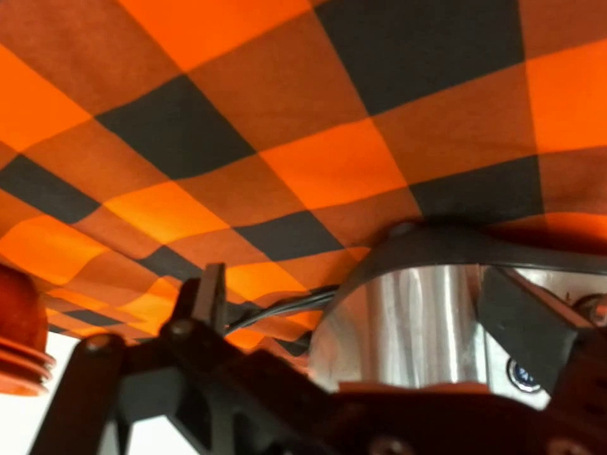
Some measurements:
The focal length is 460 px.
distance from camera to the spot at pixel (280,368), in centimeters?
approx. 9.4 centimeters

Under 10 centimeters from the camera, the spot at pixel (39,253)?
nope

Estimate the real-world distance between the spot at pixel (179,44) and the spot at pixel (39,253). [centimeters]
approx. 16.3 centimeters

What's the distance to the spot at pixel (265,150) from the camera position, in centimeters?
approx. 15.6 centimeters

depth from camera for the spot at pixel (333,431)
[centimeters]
approx. 7.7 centimeters

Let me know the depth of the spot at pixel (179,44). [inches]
approx. 4.7 inches

